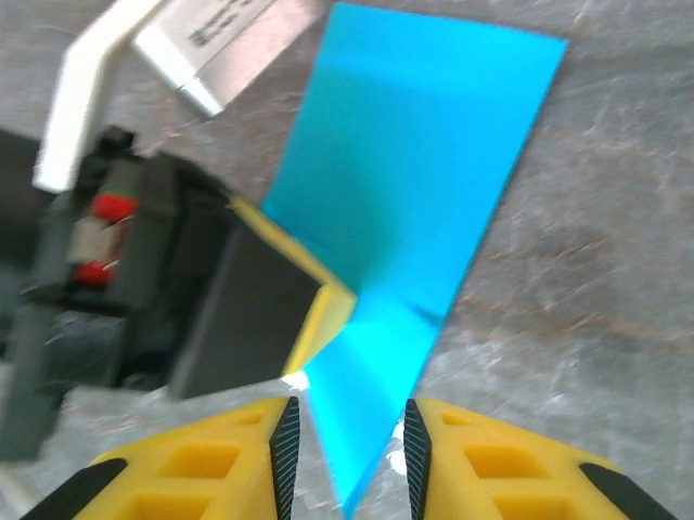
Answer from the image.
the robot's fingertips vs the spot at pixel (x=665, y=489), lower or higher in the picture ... Higher.
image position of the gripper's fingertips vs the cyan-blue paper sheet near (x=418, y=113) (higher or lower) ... Lower.
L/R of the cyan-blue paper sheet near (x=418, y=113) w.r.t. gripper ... Right.
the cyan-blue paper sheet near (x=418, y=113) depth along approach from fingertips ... 3.9 in.
